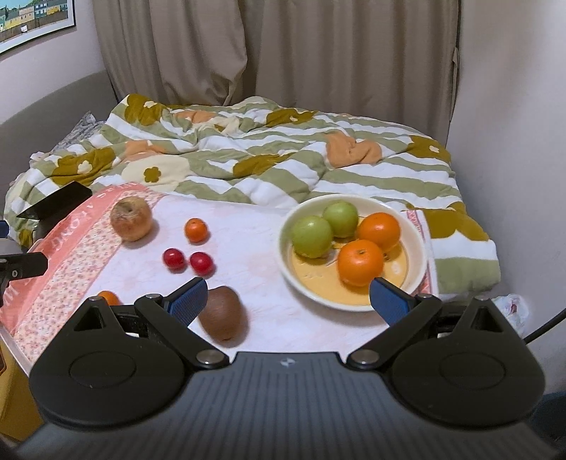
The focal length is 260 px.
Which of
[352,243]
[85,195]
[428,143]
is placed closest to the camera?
[352,243]

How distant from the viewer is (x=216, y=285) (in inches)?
12.80

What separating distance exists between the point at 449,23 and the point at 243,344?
1482 mm

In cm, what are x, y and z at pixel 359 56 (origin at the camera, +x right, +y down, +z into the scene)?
(37.9, -83.4, 114.5)

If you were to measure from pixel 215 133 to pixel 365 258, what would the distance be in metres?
0.90

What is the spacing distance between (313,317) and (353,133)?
3.183 ft

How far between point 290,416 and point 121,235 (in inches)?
16.06

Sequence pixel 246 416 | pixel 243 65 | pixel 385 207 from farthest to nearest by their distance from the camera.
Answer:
pixel 243 65 → pixel 385 207 → pixel 246 416

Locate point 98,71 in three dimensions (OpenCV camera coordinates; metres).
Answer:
(-1.254, -0.976, 1.226)

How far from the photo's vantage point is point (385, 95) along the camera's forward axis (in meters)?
1.27

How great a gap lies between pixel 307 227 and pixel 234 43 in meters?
1.25

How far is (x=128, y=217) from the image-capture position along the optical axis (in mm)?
350

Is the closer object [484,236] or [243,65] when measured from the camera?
[484,236]

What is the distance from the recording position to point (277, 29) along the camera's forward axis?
1.12m

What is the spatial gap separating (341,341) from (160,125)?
1147 millimetres

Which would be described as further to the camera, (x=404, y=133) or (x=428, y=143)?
(x=404, y=133)

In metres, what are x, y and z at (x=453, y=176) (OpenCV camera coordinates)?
(0.606, -0.152, 0.817)

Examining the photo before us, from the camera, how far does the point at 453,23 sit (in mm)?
819

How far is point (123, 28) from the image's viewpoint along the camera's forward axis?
3.621ft

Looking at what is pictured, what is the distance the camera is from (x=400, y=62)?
1.13 metres

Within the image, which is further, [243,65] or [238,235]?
[243,65]

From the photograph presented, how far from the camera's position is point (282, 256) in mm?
322

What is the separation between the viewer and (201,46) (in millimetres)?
1160
